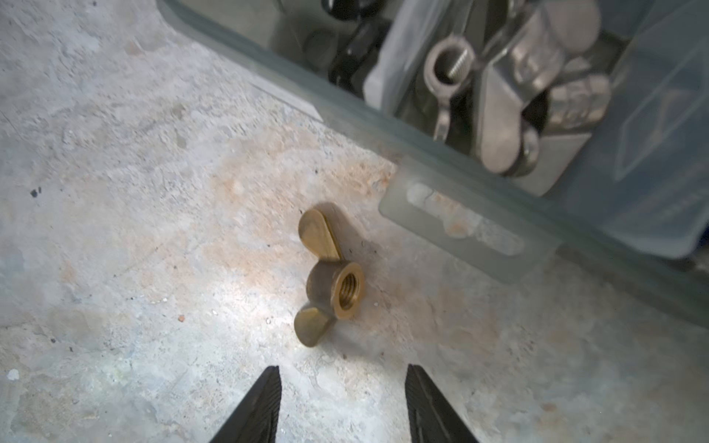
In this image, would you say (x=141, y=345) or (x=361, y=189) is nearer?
(x=361, y=189)

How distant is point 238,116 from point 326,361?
0.385ft

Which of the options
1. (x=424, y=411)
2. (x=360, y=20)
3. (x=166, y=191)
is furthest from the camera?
(x=166, y=191)

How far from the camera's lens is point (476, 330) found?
111 mm

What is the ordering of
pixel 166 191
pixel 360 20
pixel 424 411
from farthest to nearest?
pixel 166 191
pixel 360 20
pixel 424 411

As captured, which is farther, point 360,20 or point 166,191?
point 166,191

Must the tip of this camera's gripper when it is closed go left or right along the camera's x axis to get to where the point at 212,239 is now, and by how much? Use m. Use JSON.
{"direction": "left", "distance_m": 0.064}

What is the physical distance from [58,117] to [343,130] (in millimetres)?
149

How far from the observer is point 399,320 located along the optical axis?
0.115m

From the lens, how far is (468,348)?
0.112 m

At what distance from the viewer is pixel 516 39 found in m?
0.066

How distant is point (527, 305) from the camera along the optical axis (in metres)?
0.107

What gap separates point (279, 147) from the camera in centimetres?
11.5

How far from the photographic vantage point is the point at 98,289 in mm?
136

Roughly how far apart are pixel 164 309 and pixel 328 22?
0.152 metres

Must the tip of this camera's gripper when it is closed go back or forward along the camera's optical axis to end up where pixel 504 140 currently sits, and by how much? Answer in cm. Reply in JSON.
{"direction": "back", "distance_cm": 2.2}

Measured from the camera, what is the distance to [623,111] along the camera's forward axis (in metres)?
0.077

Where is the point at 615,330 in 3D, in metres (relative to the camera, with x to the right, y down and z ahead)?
(0.114, 0.037, 0.103)

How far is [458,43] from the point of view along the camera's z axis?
79 millimetres

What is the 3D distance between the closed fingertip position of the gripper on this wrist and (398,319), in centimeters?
3.7

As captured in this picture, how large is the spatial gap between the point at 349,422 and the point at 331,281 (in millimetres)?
76

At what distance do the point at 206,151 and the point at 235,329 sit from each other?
3.30 inches

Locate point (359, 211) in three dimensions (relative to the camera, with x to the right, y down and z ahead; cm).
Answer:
(0.7, -1.0, 11.3)

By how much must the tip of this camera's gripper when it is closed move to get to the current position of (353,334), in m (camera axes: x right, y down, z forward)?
(0.006, -0.007, 0.024)

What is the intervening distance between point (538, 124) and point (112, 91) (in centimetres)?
18.7

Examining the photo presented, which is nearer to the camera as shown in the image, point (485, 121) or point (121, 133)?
point (485, 121)

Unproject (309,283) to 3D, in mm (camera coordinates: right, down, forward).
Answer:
(-13, 18, 100)
